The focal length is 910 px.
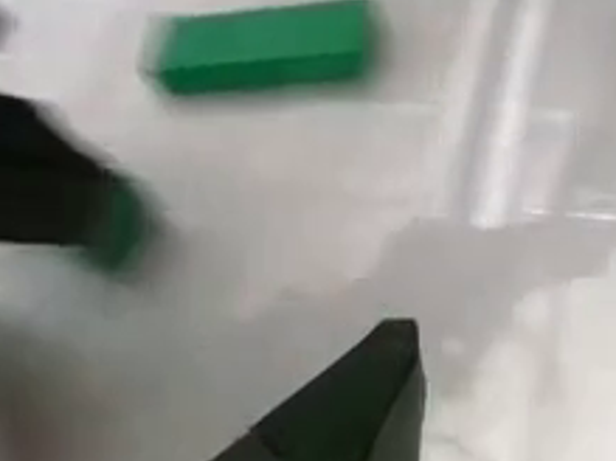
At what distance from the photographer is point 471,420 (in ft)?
0.88

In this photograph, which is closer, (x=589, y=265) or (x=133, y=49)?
(x=589, y=265)

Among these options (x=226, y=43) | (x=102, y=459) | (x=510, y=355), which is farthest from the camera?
(x=226, y=43)

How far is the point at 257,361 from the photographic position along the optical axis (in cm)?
30.1

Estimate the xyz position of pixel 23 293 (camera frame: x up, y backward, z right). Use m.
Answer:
(-0.023, -0.349, -0.102)

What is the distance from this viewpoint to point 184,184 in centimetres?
35.4

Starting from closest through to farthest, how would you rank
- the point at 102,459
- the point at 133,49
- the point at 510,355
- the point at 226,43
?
1. the point at 510,355
2. the point at 102,459
3. the point at 226,43
4. the point at 133,49

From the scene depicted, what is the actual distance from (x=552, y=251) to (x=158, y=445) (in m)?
0.14

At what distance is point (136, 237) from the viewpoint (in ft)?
1.11

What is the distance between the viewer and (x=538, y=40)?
1.105ft

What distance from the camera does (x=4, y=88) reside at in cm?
41.9

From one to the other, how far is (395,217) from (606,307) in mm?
80

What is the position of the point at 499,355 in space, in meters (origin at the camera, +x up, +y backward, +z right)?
(-0.038, -0.275, 0.059)

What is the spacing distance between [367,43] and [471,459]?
16.3 centimetres

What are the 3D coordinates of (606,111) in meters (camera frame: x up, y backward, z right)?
(0.042, -0.310, 0.105)

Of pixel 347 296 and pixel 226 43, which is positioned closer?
pixel 347 296

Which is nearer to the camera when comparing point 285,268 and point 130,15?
point 285,268

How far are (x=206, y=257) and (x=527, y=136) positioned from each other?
0.12 metres

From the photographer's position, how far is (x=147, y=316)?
1.069 ft

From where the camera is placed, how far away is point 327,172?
1.100 ft

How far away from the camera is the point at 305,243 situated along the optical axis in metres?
0.32

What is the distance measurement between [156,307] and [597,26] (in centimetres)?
19.1

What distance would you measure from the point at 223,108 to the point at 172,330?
0.10 meters
